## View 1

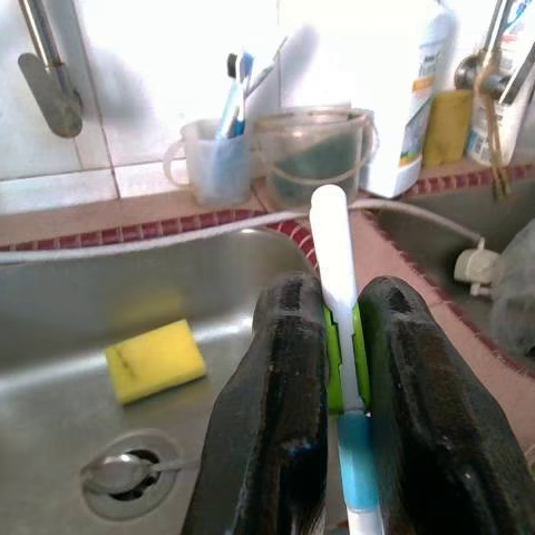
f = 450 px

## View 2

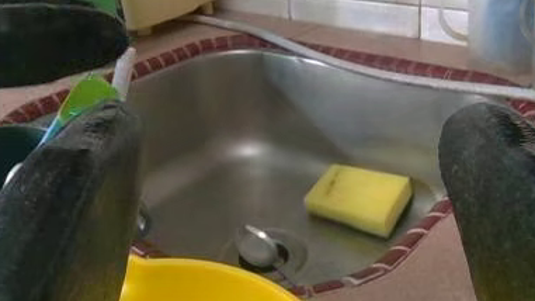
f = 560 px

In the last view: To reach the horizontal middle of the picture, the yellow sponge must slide left.
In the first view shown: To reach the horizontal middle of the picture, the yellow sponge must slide right.
